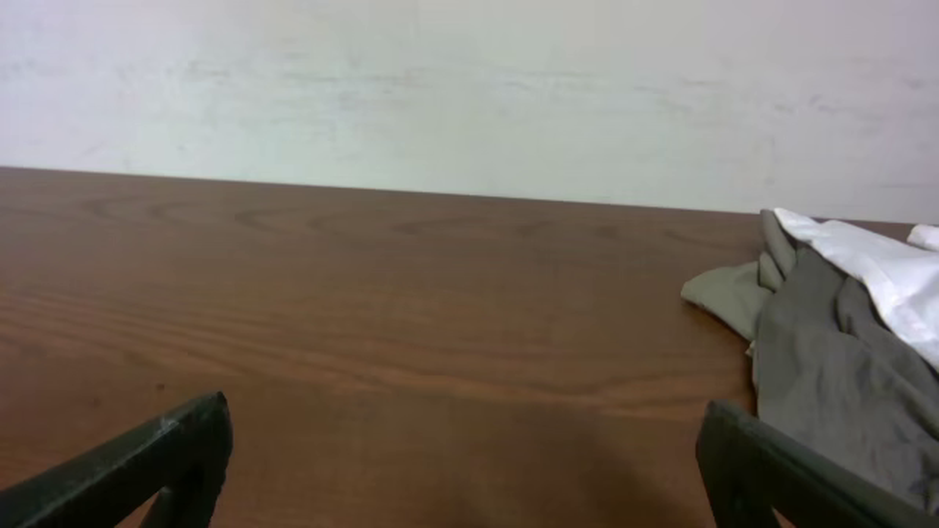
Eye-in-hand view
Q1. Suppose you drive the end effector forward by 0.38m. Would you still come up short of the dark garment at (845,382)? True or false?
A1. False

Q2. Left/right offset of the dark garment at (845,382) with respect to the end effector? No need to be exact.
A2. Right 0.24m

